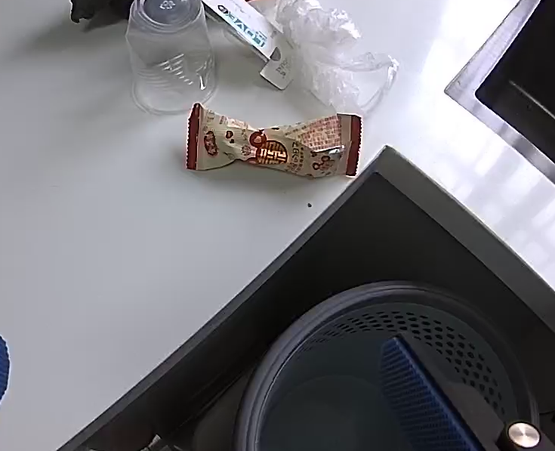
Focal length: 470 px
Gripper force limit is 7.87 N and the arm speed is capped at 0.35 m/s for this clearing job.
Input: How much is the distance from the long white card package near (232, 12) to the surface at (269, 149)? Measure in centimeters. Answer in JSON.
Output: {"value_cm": 12.9}
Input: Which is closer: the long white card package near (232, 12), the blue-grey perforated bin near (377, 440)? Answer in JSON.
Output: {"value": "long white card package"}
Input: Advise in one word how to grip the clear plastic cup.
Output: Gently
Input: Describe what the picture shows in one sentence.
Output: A crumpled brown and cream wrapper, a clear plastic cup, a white package and some clear plastic lie on a pale surface beside a dark round container with a perforated side.
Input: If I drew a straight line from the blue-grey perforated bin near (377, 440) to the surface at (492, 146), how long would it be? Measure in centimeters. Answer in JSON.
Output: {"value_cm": 38.8}
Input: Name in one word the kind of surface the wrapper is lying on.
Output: Tabletop
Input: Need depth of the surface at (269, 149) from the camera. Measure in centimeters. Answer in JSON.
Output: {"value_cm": 31.3}
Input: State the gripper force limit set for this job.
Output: 7.87 N
